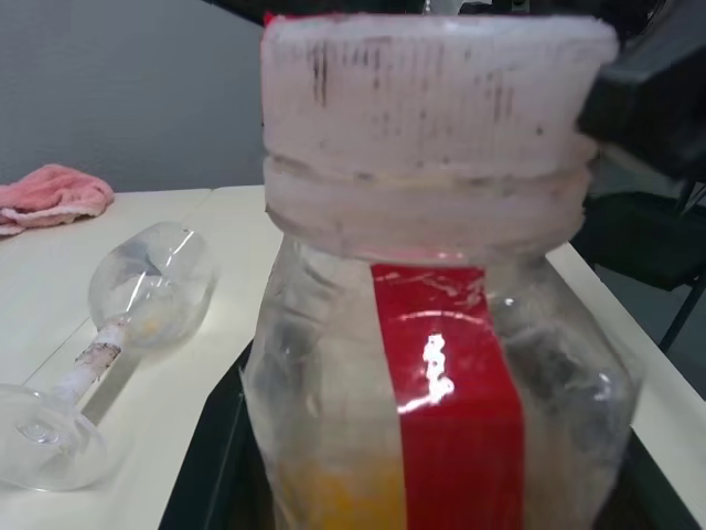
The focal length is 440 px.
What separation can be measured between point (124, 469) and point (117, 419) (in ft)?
0.129

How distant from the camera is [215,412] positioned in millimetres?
65

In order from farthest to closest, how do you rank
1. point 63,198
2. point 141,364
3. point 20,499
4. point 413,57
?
point 63,198
point 141,364
point 20,499
point 413,57

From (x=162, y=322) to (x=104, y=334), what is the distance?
0.041 m

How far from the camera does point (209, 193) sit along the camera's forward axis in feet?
1.948

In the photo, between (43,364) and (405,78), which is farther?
(43,364)

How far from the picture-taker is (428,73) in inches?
2.36

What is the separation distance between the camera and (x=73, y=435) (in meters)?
0.204

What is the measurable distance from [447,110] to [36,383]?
1.058ft

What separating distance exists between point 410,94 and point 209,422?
56mm

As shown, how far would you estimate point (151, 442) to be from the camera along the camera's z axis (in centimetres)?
22.6

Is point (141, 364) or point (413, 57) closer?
point (413, 57)

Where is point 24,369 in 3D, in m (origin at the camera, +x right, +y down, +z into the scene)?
(-0.223, 0.069, 0.295)

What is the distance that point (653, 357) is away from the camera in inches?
10.33

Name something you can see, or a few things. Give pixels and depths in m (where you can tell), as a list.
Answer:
- wine glass (121, 316)
- pink cloth (50, 192): 0.543 m

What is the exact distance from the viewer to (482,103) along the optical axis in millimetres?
61

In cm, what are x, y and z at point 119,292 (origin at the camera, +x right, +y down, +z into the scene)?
(-15.3, 1.6, 28.5)

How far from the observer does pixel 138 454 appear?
220mm
